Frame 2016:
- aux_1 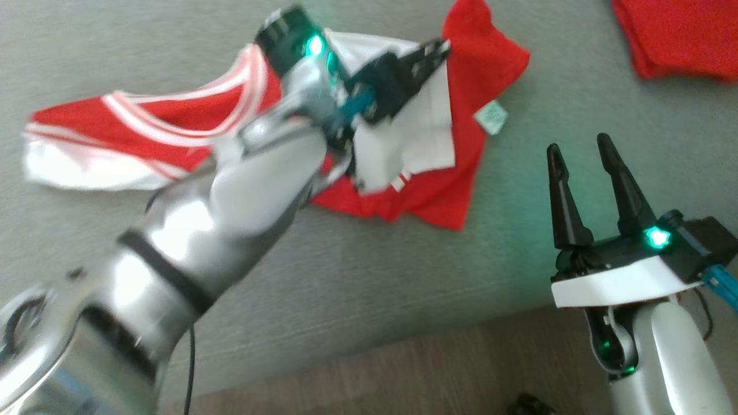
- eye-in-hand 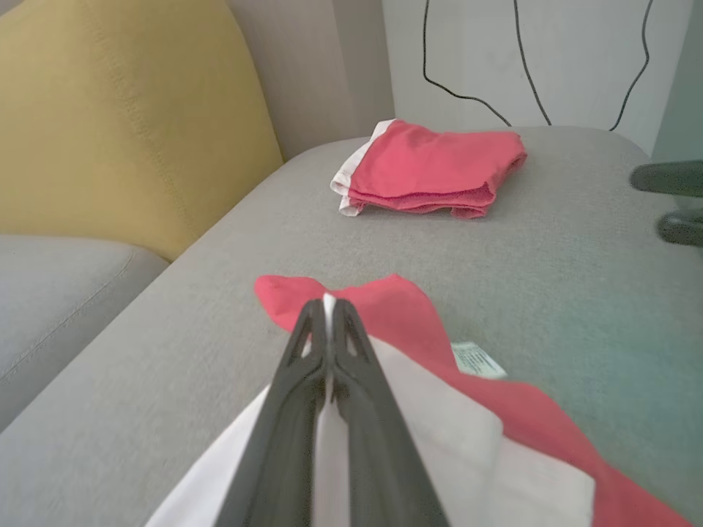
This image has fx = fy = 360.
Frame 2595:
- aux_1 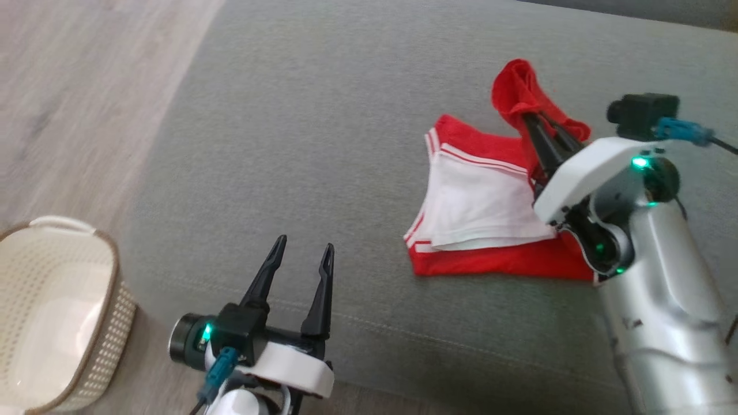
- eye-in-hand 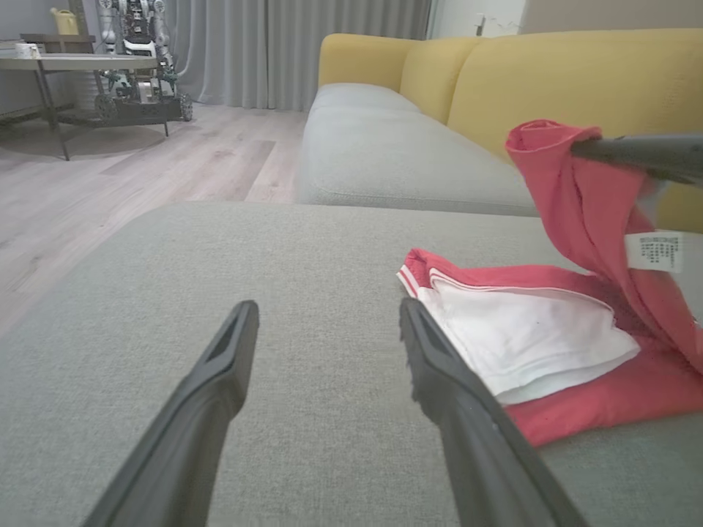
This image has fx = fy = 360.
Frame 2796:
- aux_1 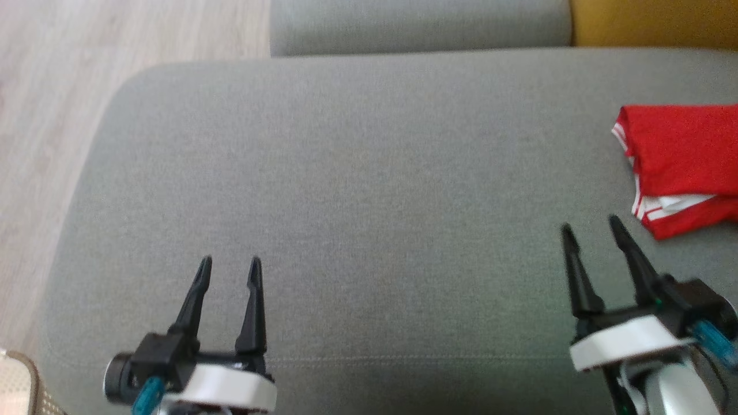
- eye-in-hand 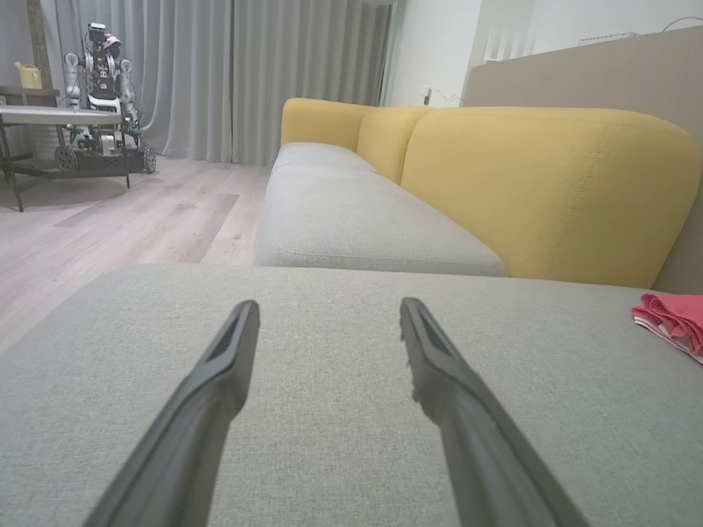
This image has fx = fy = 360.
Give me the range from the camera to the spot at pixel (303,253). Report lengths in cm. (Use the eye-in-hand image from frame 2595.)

Depth: 39.9 cm.

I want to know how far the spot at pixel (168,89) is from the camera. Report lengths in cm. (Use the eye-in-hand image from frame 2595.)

It's 249.4 cm away.

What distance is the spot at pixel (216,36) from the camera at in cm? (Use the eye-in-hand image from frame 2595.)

I'd estimate 308.5 cm.

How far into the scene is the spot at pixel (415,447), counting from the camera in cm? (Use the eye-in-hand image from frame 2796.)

The depth is 28.4 cm.

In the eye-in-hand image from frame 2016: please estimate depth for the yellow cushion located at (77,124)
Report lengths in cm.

Approximately 47.2 cm.

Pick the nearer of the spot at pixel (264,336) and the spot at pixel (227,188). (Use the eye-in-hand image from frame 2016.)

The spot at pixel (264,336) sits closer.

